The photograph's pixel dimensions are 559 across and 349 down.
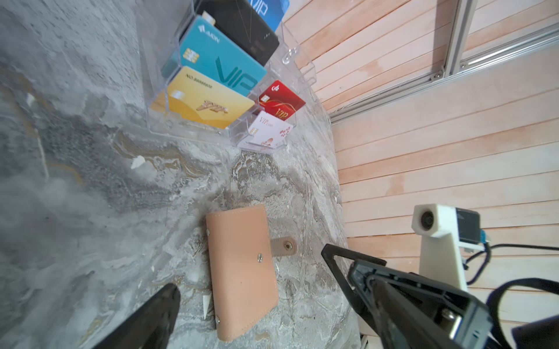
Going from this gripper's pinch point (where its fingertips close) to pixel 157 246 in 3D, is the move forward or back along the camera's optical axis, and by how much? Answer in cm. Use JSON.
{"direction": "forward", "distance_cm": 6.3}

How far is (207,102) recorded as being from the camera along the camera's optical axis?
187 mm

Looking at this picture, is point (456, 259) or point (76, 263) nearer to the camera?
point (76, 263)

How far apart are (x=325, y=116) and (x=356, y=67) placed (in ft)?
0.543

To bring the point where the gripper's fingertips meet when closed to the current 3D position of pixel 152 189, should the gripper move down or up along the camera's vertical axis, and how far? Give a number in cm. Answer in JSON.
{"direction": "up", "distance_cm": 4.3}

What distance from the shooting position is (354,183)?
73.7 centimetres

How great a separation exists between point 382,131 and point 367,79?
0.591ft

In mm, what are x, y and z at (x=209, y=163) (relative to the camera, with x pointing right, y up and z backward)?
(-71, 18, -218)

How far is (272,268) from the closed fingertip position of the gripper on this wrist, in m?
0.136

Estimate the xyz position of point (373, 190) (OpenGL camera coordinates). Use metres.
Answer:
(0.354, -0.035, -0.698)

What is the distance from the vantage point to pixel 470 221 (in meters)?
0.189

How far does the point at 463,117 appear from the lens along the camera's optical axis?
60.0 centimetres

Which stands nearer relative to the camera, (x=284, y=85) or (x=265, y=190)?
(x=284, y=85)

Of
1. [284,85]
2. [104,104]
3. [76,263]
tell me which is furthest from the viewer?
[284,85]

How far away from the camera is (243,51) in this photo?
0.574ft

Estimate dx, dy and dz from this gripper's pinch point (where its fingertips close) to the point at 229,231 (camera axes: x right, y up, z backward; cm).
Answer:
(-4.1, 0.5, -9.2)

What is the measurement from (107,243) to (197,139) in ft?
0.381

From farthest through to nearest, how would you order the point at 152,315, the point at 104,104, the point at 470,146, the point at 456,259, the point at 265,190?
the point at 470,146, the point at 265,190, the point at 456,259, the point at 104,104, the point at 152,315

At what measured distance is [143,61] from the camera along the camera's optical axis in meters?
0.176

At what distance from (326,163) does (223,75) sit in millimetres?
466

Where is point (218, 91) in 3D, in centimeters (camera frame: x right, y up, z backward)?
(-5.1, 7.6, -18.0)

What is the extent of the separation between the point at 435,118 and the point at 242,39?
72.4 centimetres

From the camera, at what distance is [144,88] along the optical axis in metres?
0.174

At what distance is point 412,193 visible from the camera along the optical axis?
2.079 feet

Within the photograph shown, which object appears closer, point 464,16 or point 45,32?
point 45,32

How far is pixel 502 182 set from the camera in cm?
53.0

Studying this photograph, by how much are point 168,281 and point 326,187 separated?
0.463 metres
